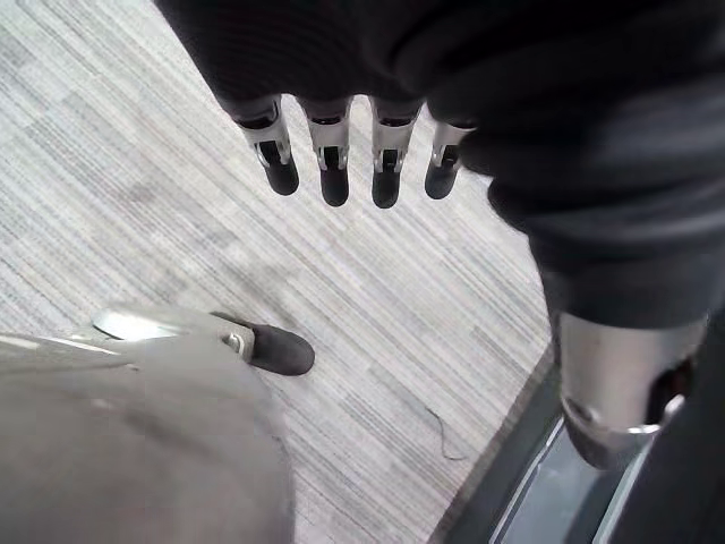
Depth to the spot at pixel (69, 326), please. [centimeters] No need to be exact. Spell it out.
Fifty centimetres.

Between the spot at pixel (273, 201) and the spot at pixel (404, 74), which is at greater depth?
The spot at pixel (273, 201).

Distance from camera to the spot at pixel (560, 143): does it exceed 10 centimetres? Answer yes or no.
No.

